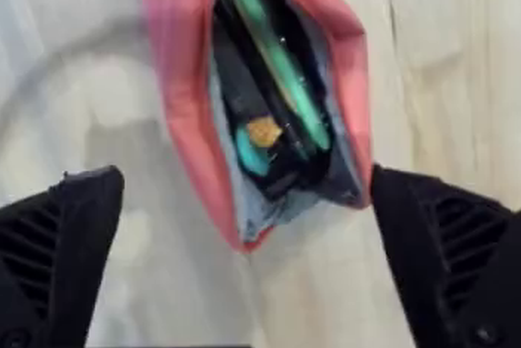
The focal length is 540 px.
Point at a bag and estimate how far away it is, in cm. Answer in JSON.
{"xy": [256, 29], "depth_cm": 31.6}
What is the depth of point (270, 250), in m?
0.397
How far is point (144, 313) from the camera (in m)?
0.398
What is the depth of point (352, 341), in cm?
42.6
